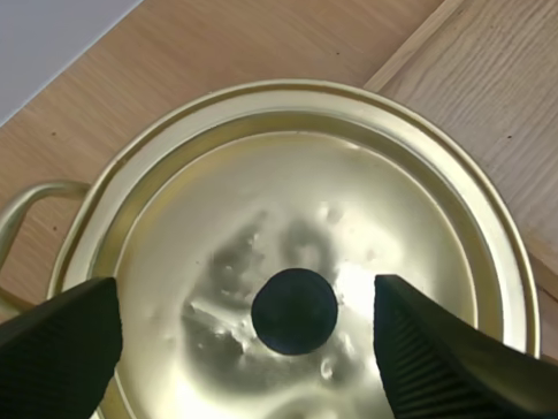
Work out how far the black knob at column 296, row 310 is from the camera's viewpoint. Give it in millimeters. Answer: That's 149 millimeters.
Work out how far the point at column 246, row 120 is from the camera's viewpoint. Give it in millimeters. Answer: That's 170 millimeters.
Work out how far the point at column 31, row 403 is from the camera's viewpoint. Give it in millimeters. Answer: That's 79 millimeters.
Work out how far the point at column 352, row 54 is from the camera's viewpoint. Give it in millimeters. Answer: That's 262 millimeters.
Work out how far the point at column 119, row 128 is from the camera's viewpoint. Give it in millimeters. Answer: That's 257 millimeters.
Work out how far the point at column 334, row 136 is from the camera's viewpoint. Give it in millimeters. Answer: That's 173 millimeters.
